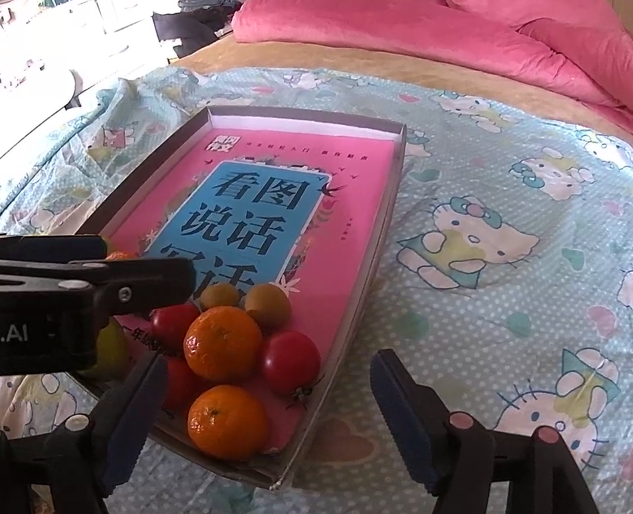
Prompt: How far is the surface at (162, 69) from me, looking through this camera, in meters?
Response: Approx. 0.505 m

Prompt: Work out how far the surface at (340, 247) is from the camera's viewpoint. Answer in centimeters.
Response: Approx. 23.0 cm

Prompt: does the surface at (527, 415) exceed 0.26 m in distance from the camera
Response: No

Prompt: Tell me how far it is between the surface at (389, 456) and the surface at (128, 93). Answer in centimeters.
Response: Approx. 59.7 cm

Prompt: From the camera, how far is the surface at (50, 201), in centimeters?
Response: Approx. 29.8 cm

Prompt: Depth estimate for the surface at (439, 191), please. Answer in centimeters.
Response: Approx. 27.7 cm

